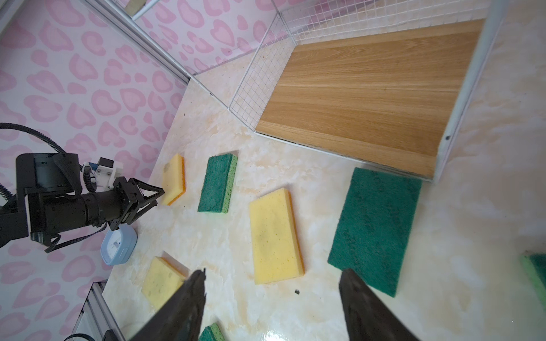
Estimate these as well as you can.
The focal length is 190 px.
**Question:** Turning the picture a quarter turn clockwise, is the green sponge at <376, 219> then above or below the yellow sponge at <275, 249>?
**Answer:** Below.

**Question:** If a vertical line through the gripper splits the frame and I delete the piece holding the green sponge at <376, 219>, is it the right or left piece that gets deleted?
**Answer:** Right.

